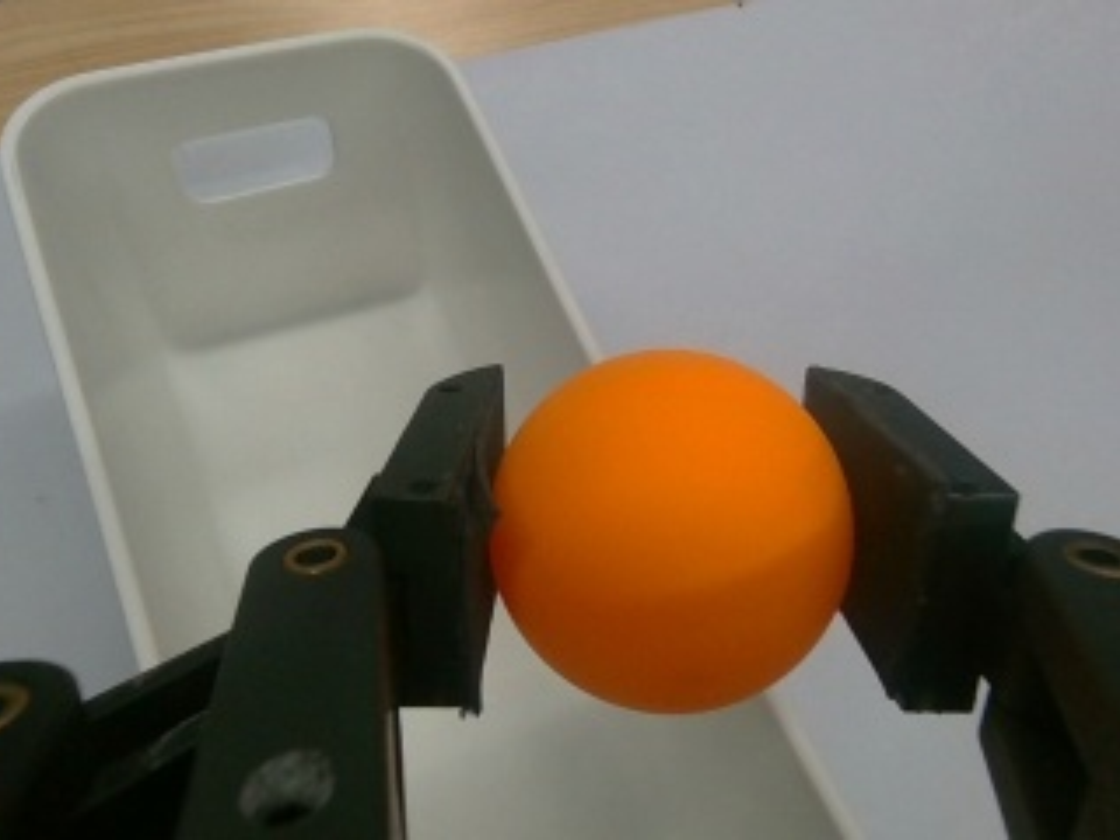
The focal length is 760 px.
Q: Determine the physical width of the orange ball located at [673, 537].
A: I'd say 4.2 centimeters.
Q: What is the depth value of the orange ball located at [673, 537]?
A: Somewhere near 8.1 centimeters.
